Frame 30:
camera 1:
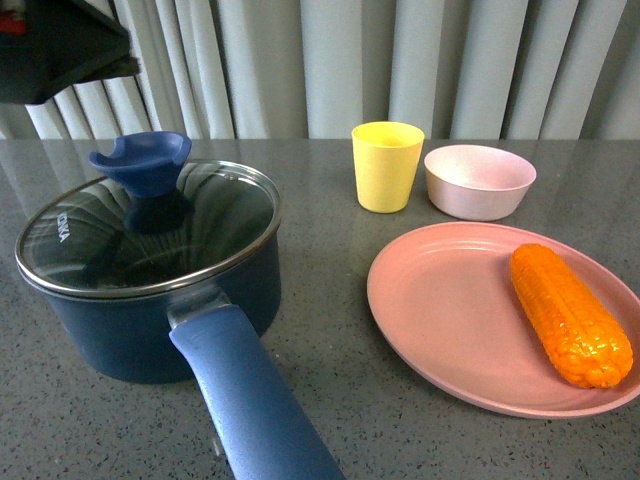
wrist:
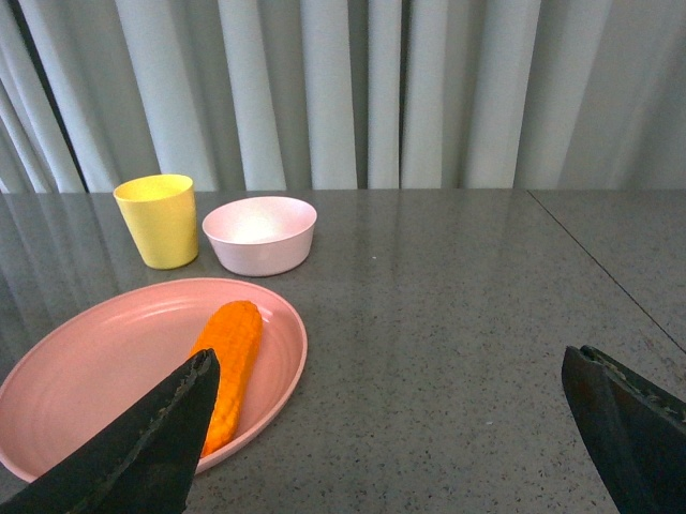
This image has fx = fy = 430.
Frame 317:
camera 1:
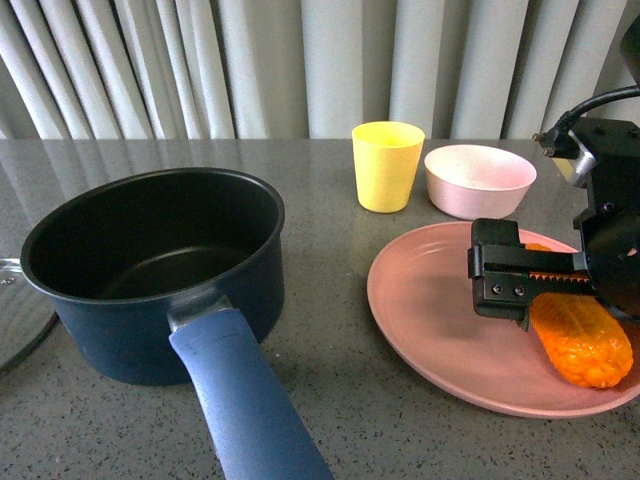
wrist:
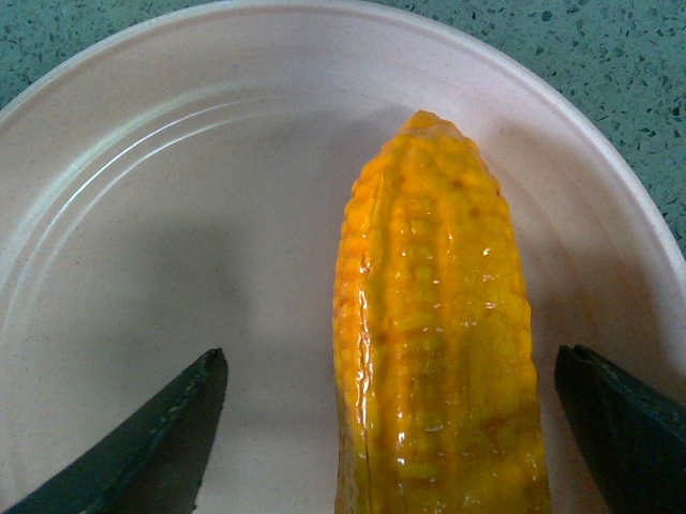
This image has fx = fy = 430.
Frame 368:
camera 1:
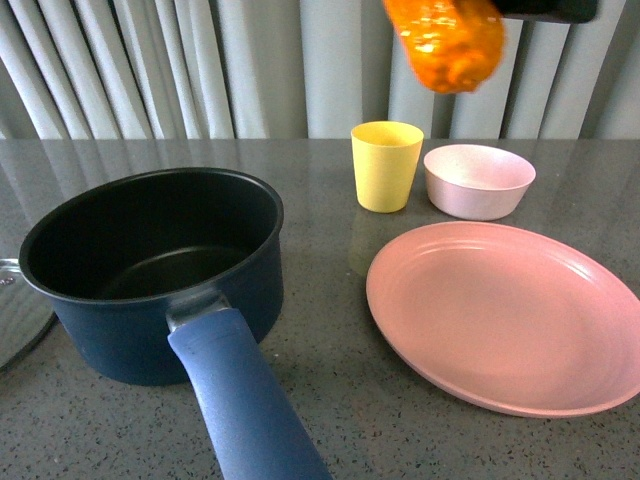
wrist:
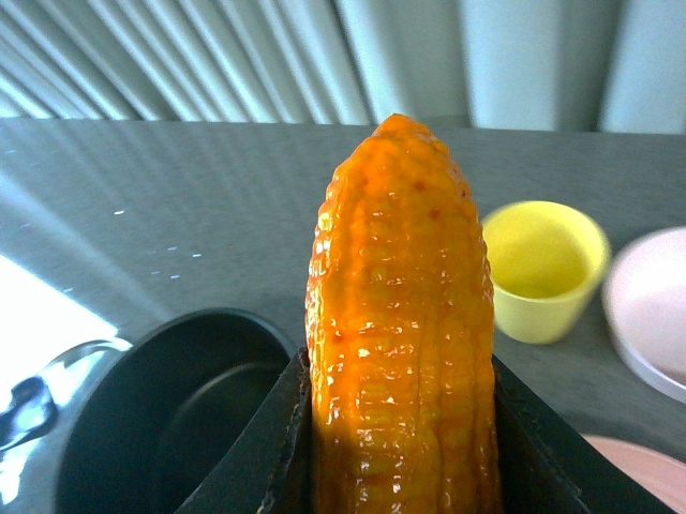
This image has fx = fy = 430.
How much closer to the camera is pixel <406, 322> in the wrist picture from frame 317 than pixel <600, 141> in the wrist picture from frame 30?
57 centimetres.
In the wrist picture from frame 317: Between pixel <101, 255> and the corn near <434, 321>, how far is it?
Roughly 10 centimetres.
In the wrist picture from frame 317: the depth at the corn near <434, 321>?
Roughly 8 centimetres.
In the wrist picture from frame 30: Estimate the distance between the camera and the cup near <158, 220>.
Roughly 41 centimetres.
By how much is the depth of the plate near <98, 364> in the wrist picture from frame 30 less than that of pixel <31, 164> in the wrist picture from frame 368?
40 centimetres.
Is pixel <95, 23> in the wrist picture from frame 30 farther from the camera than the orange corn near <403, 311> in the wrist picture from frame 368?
Yes.
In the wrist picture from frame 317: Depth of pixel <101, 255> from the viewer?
Roughly 13 centimetres.
